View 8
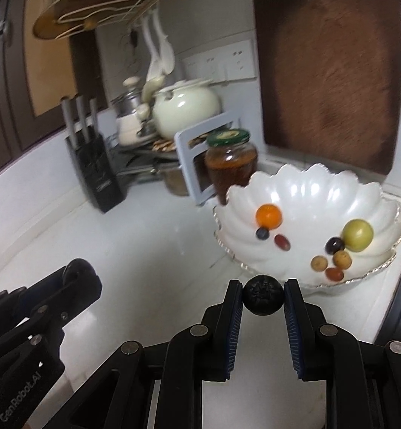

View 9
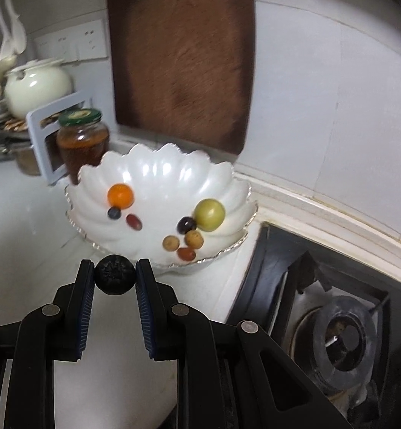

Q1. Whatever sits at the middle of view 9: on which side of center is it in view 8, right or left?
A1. right

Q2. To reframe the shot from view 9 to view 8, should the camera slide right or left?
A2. left

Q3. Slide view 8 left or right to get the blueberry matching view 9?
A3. left

